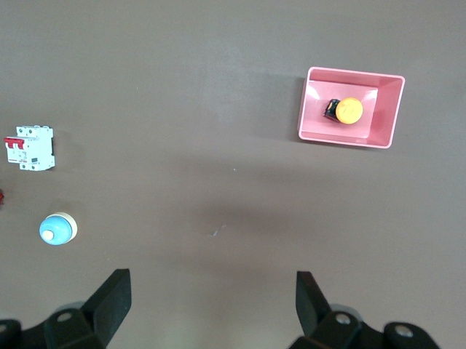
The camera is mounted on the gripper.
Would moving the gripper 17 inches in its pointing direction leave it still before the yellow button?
no
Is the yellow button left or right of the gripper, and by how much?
7.1 inches to the right or so.
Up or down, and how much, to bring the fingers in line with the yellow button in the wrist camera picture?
The yellow button is 4.9 inches up.
